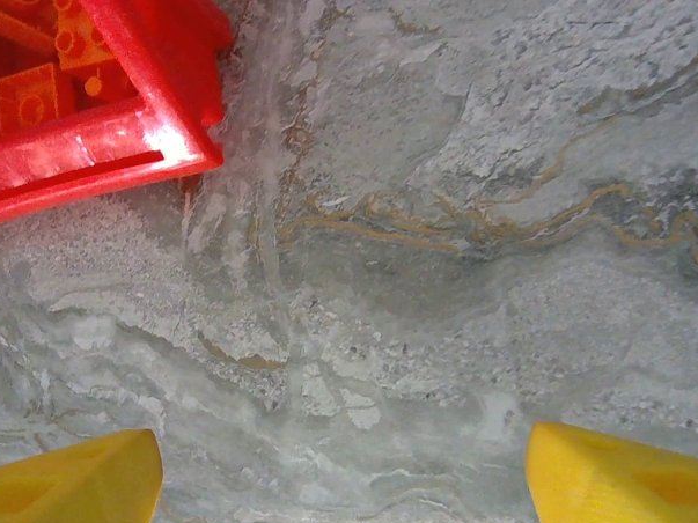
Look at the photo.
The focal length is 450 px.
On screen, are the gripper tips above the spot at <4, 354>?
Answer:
No.
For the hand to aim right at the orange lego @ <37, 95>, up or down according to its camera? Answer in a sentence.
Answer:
To line up on the orange lego @ <37, 95>, the camera view shows the gripper should go up.
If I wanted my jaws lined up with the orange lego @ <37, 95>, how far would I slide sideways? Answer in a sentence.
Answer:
The sideways correction needed to align the end effector with the orange lego @ <37, 95> is 12.3 cm to the left.
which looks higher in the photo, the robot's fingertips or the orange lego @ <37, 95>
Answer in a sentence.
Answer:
The orange lego @ <37, 95> is higher in the photo.
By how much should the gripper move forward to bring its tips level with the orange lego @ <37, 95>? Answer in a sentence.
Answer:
In the pointing direction, the distance still to close between the jaws and the orange lego @ <37, 95> is 12.8 cm.
